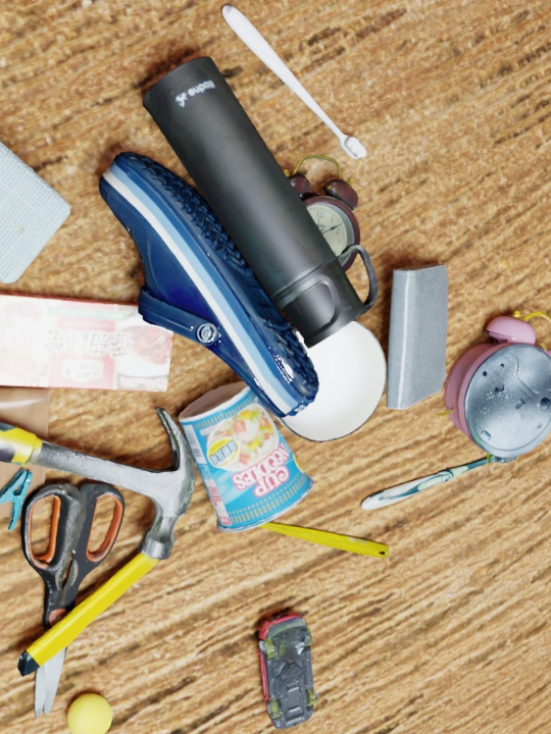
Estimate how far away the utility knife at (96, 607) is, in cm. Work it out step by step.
Opposite edges: (20, 672), (153, 557)
True size across the view ≈ 15.8 cm
Apparent size = √((153 − 20)² + (672 − 557)²) = 176 px
Focal length ≈ 940 px
Distance from the camera = focal length × true size / apparent size = 940 × 15.8 / 176 = 84.4 cm
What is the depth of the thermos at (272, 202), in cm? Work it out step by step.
Opposite edges: (163, 76), (353, 320)
True size across the view ≈ 25.5 cm
Apparent size = √((353 − 163)² + (320 − 76)²) = 309 px
Distance from the camera = focal length × true size / apparent size = 940 × 25.5 / 309 = 77.6 cm
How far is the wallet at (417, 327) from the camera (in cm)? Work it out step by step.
Opposite edges: (416, 267), (411, 406)
True size across the view ≈ 13.4 cm
Apparent size = √((416 − 411)² + (406 − 267)²) = 139 px
Distance from the camera = focal length × true size / apparent size = 940 × 13.4 / 139 = 90.6 cm
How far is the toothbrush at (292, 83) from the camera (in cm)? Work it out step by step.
Opposite edges: (223, 6), (362, 158)
True size across the view ≈ 18.2 cm
Apparent size = √((362 − 223)² + (158 − 6)²) = 206 px
Distance from the camera = focal length × true size / apparent size = 940 × 18.2 / 206 = 83.0 cm
